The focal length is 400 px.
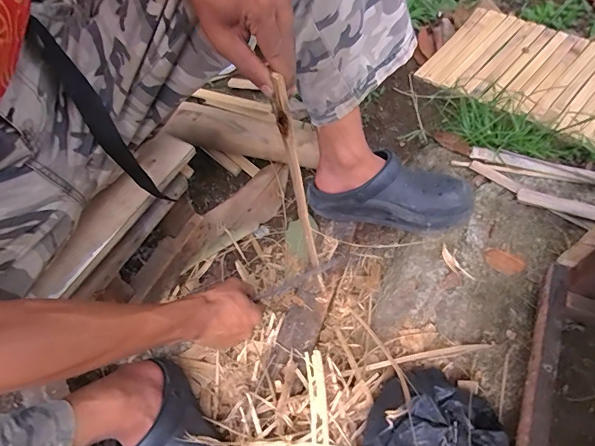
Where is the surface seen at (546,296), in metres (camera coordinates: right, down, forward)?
(0.341, 0.101, 0.541)

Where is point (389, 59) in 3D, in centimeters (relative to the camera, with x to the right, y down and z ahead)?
(12.7, -22.6, 54.4)

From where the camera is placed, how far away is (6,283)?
386 mm

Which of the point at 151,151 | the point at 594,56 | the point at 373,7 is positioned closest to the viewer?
the point at 373,7

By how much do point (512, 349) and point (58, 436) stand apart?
0.605 meters

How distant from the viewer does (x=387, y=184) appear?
2.049 feet

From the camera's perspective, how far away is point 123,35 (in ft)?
1.302

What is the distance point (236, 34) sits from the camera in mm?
344

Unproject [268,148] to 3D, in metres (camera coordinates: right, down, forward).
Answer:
(-0.059, -0.151, 0.793)

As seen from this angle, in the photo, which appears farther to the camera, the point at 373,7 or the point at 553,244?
the point at 553,244

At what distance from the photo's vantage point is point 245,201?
0.805 m

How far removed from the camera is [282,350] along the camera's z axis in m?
0.605

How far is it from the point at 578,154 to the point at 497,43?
1.138 feet

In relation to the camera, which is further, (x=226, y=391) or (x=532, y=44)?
(x=532, y=44)

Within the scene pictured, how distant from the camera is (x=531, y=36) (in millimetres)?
910

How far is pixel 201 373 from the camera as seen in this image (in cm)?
63.7

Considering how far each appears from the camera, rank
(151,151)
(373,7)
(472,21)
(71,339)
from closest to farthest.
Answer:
(71,339), (373,7), (151,151), (472,21)

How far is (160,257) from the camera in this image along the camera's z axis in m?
0.697

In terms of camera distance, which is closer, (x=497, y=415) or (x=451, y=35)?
(x=497, y=415)

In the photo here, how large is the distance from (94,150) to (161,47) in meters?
0.130

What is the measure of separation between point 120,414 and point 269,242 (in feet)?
1.212

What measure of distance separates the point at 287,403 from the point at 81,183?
390mm

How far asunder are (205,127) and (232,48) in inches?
19.35
